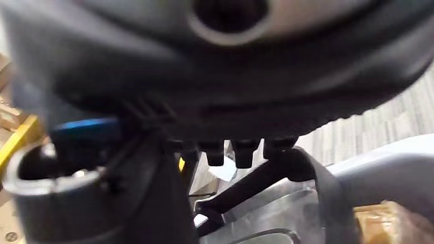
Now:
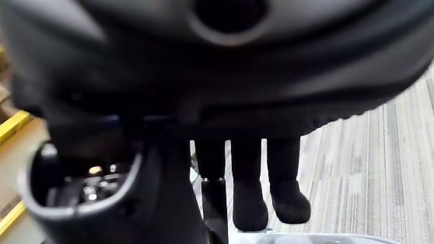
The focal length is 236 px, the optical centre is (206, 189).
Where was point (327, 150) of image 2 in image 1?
hidden
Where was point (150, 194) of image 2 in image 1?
on the gripper
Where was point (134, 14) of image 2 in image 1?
on the gripper
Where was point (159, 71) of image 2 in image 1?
on the gripper
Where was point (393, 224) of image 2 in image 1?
out of view
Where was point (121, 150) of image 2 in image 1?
on the gripper
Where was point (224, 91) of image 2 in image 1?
on the gripper
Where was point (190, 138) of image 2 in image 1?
on the gripper
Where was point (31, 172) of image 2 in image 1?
on the gripper
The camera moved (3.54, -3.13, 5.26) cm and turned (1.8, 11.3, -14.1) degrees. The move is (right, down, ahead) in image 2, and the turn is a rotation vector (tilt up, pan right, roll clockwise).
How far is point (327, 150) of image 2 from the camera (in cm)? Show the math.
In image 1: hidden, so can't triangulate
Estimated depth ≈ 91.3 cm
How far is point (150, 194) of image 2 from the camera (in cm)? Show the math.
In image 1: it moves with the camera, so can't triangulate
Estimated depth ≈ 4.9 cm
